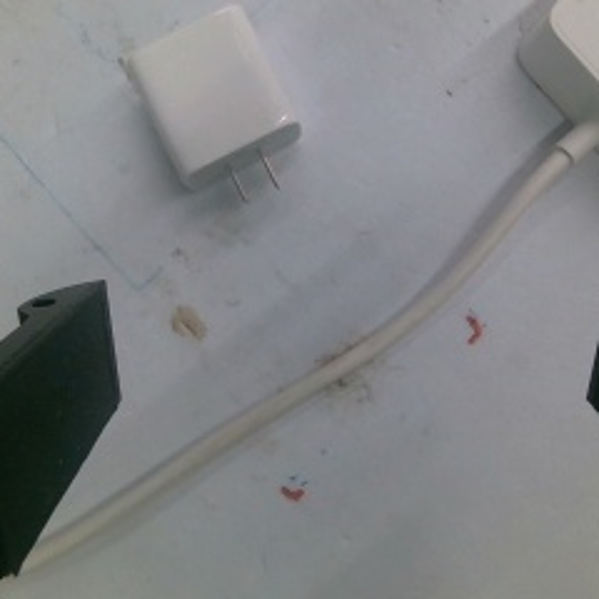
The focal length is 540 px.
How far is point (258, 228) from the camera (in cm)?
21.7
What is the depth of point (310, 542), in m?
0.217
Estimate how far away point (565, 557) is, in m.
0.214
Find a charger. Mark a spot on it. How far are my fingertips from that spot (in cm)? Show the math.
Where the fingertips would meet: at (350, 335), depth ≈ 11.4 cm
Charger: at (213, 93), depth ≈ 19.0 cm
Forward = object depth - fingertip depth = 19.0 - 11.4 = 7.6 cm
Right of the fingertips ≈ -4.2 cm
Down from the fingertips ≈ -8.0 cm
Straight-line distance = √(forward² + right² + down²) = √(7.6² + (-4.2)² + (-8.0)²) = 11.8 cm
